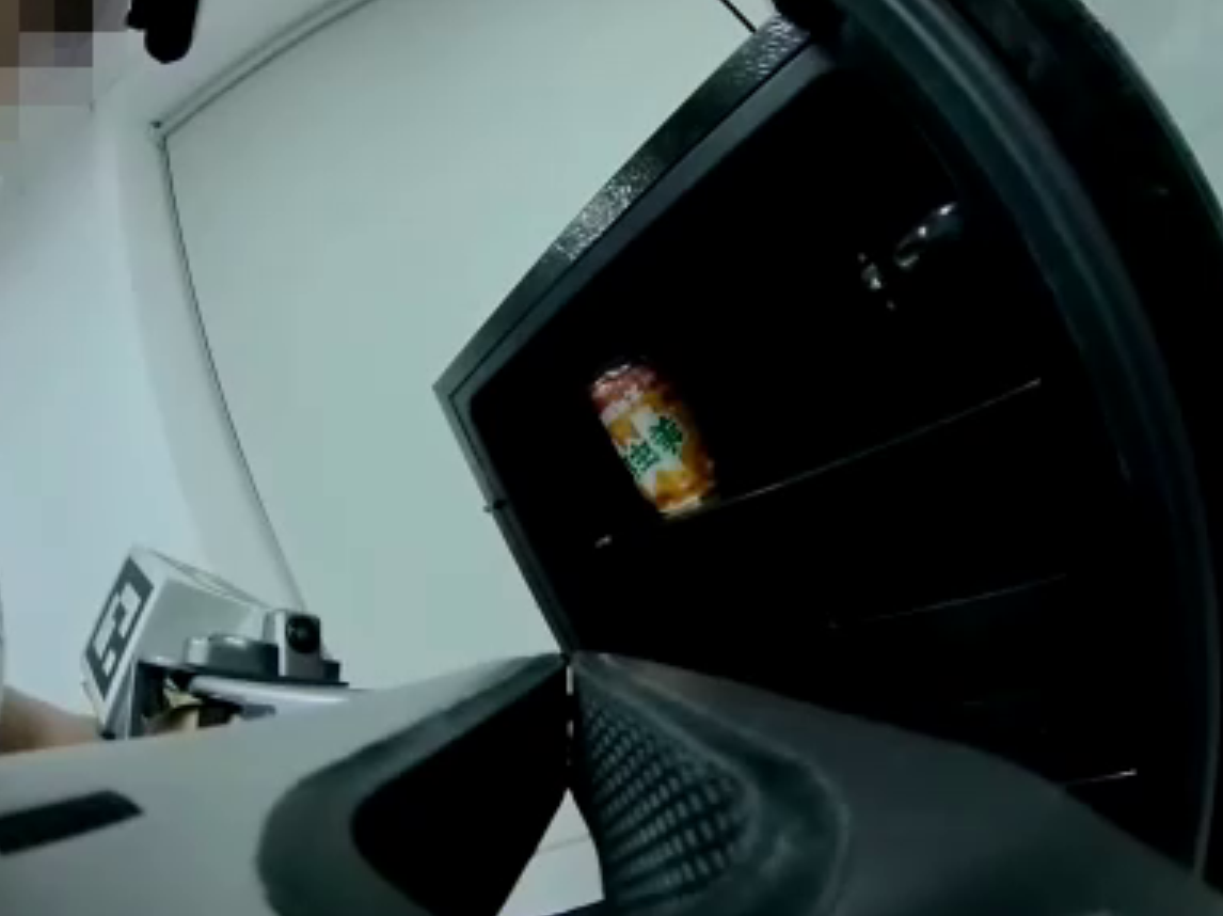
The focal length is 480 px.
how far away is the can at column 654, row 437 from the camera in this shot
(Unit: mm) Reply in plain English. In this image, the depth of the can at column 654, row 437 is roughly 322 mm.
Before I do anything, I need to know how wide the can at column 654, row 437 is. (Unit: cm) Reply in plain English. The breadth of the can at column 654, row 437 is about 5.4 cm.
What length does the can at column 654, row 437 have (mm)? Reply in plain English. A ruler laid along the can at column 654, row 437 would read about 109 mm.
